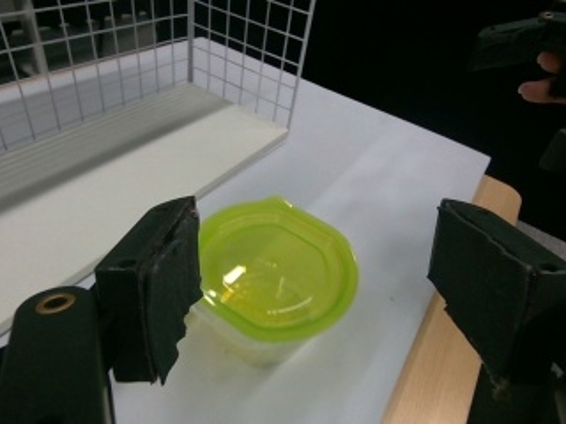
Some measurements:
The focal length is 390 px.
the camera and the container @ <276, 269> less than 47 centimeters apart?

Yes

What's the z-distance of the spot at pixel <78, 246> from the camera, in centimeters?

Around 27.6 centimeters

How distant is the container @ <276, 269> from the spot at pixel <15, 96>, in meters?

Around 0.360 meters

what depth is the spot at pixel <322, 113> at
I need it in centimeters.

Around 52.8 centimeters

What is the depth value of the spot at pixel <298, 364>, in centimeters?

Around 25.4 centimeters

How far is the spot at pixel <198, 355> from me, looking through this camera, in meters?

Around 0.246 meters

